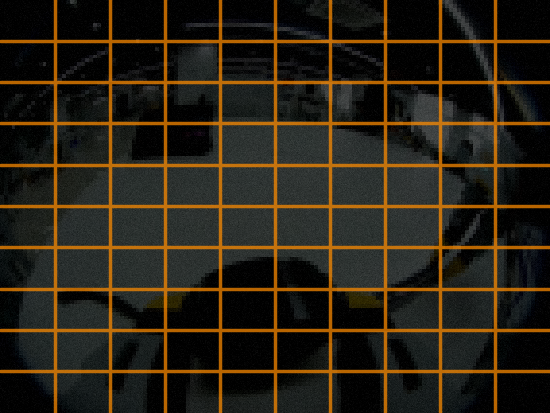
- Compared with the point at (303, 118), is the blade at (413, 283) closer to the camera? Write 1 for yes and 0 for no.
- 1
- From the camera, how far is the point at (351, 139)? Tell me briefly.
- Roughly 80.2 centimeters from the viewpoint.
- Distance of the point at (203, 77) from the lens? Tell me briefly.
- Approximately 400.4 centimeters.
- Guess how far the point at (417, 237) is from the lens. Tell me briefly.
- Estimated at 23.4 centimeters.
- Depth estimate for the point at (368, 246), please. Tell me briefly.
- 21.3 centimeters, roughly.
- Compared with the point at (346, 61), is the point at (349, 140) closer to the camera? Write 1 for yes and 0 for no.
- 1
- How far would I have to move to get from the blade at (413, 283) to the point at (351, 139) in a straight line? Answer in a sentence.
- I'd say 81.1 centimeters.
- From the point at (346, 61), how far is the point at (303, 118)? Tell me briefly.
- Just about 389.8 centimeters.
